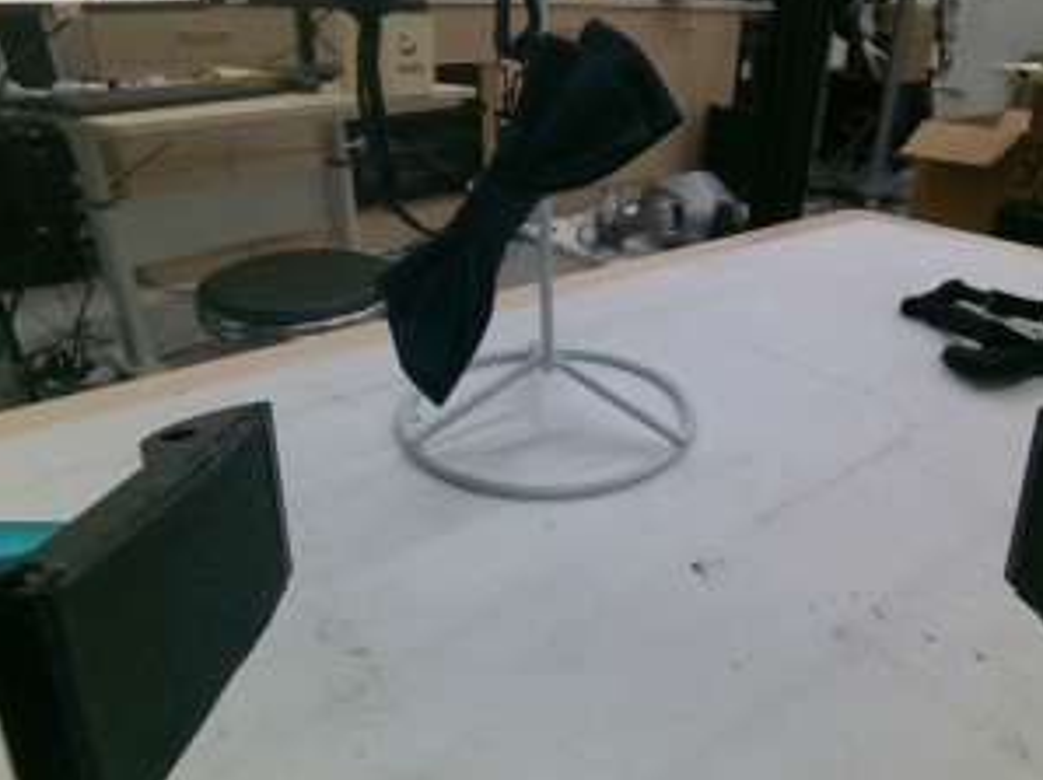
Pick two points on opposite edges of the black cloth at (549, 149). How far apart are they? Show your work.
Physical size ≈ 11.5 cm
Endpoints: (392, 335), (634, 49)
Size in the image = √((634 - 392)² + (335 - 49)²) = 375 px
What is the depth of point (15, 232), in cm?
221.2
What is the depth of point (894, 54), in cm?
323.6
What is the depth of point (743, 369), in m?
0.407
